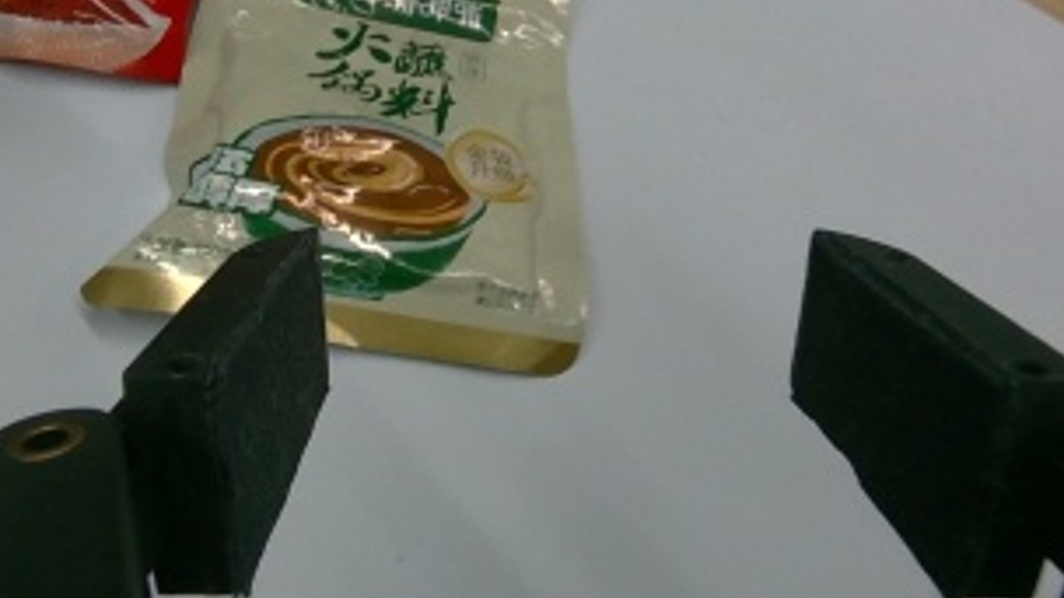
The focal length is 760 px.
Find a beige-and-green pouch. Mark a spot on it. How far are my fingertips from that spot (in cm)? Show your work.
Where the fingertips would meet: at (555, 274), depth ~ 11.2 cm
Beige-and-green pouch: at (358, 127), depth ~ 21.8 cm
Ahead = object depth - fingertip depth = 21.8 - 11.2 = 10.6 cm
Right of the fingertips ~ -4.8 cm
Down from the fingertips ~ -3.6 cm
Straight-line distance = sqrt(ahead**2 + right**2 + down**2) = sqrt(10.6**2 + (-4.8)**2 + (-3.6)**2) = 12.2 cm
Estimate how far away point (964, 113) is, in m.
0.305
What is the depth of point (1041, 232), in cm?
26.9
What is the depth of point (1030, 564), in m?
0.071
